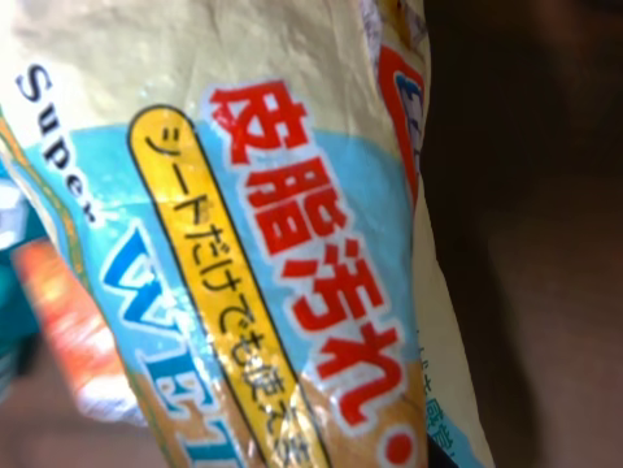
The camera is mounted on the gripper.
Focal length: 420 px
Input: Depth to pixel (544,135), please. Answer in mm. A rough figure will do.
Output: Approximately 143 millimeters.
Input: Depth to pixel (563,382), please. Answer in mm. A rough figure will do.
Output: Approximately 146 millimeters.
Input: Depth to pixel (484,241), please. Answer in mm. A rough figure will do.
Output: Approximately 149 millimeters.
Input: Depth to pixel (104,375), please. Answer in mm. A rough figure will do.
Output: Approximately 148 millimeters.
Input: Depth to pixel (162,345), please. Answer in mm. A rough figure will do.
Output: Approximately 61 millimeters.
Input: Depth to pixel (566,57), please. Answer in mm. A rough figure will do.
Output: Approximately 139 millimeters.
